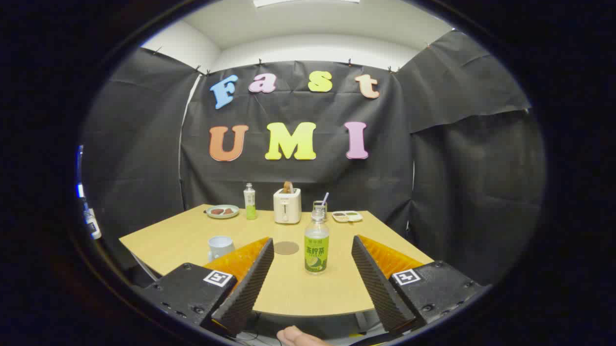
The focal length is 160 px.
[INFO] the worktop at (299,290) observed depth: 263 millimeters
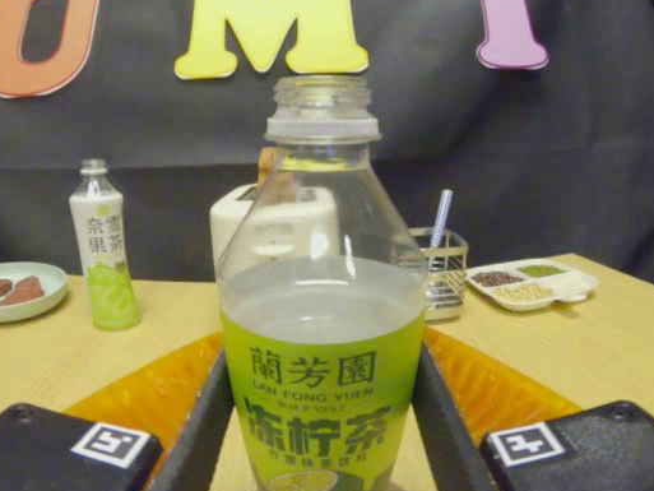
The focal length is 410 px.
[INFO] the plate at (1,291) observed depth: 436 millimeters
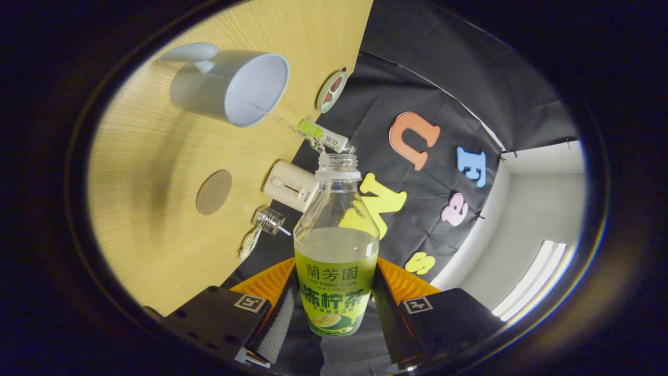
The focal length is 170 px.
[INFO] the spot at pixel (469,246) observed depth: 1078 millimeters
